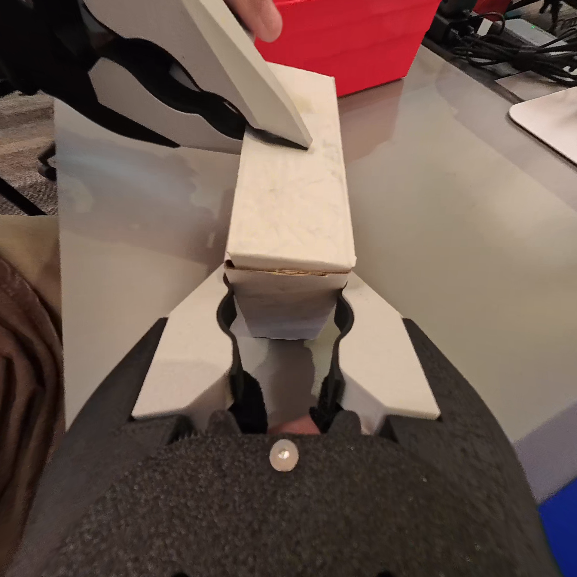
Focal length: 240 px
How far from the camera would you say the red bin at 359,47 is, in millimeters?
291mm

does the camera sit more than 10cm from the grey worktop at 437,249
Yes

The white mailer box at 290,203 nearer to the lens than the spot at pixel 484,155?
Yes

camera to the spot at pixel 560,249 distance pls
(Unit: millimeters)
227mm

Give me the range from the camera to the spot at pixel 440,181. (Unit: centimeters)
26.8cm

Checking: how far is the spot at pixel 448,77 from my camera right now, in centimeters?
36.8cm

